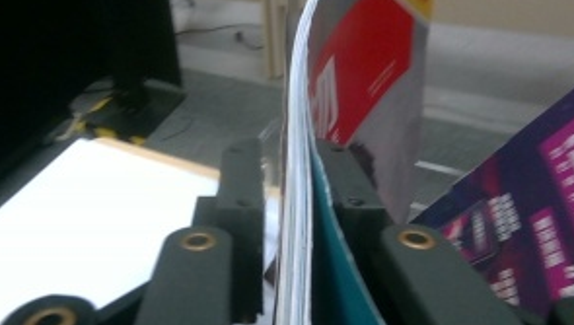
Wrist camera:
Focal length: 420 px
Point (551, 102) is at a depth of 164 cm.
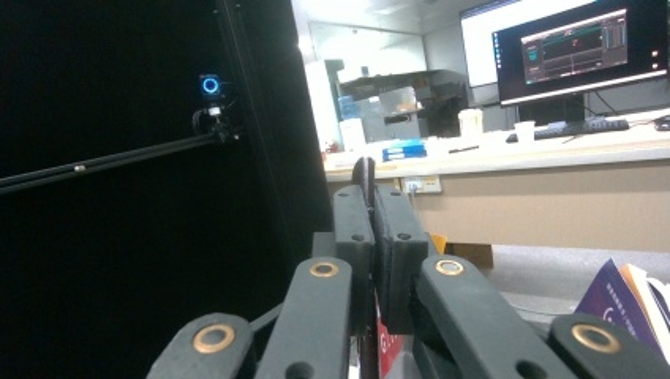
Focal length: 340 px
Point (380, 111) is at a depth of 508 cm.
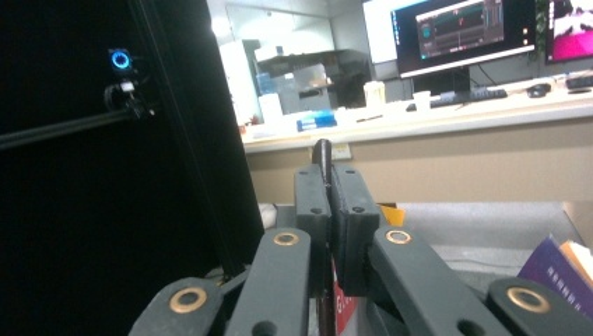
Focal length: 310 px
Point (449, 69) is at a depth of 155 cm.
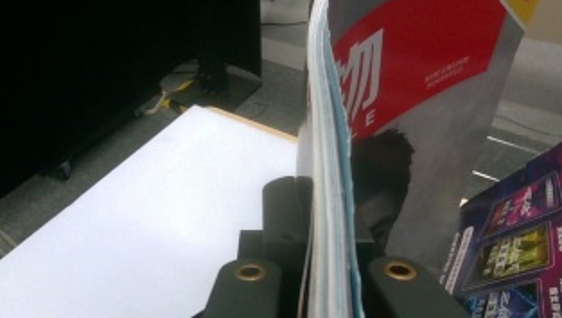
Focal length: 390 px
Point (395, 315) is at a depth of 6 cm.
